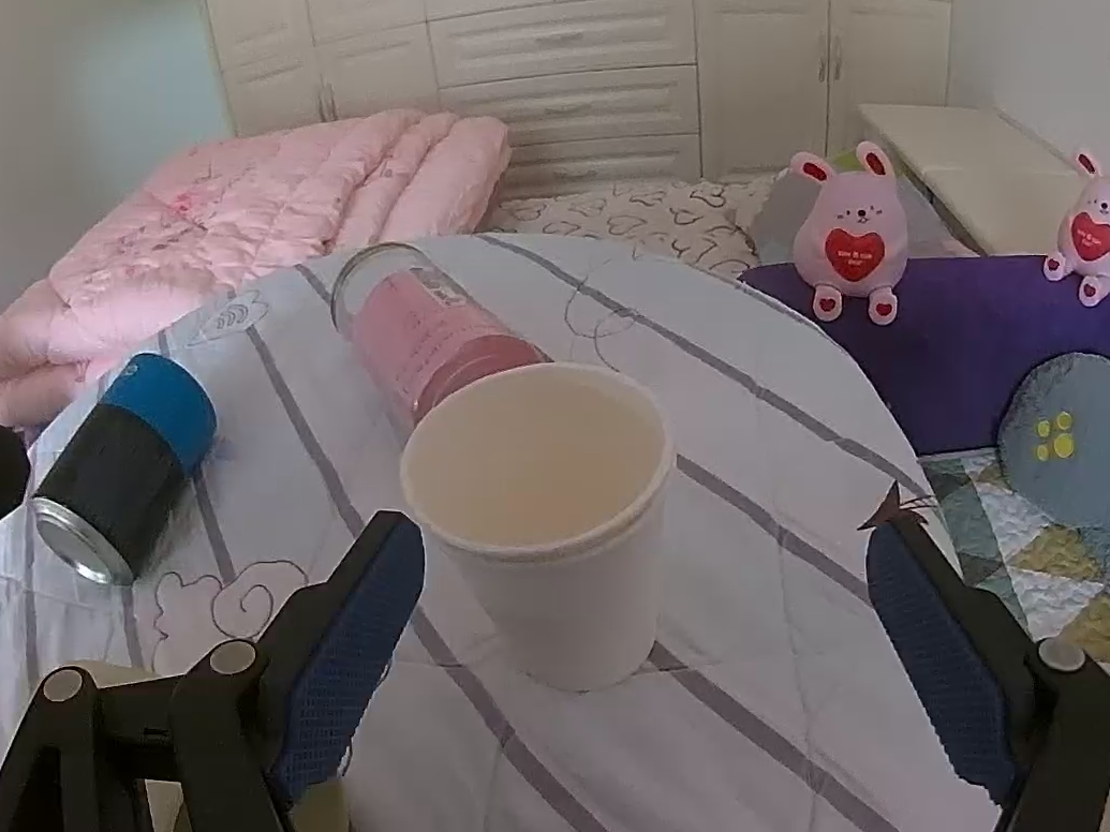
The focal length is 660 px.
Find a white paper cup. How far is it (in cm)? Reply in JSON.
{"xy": [537, 473], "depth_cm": 17.0}
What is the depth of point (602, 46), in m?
1.773
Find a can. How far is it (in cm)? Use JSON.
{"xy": [108, 492], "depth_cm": 22.0}
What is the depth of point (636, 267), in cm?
42.4
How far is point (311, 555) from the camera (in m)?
0.249
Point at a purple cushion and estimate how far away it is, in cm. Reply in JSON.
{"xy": [978, 323], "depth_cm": 61.2}
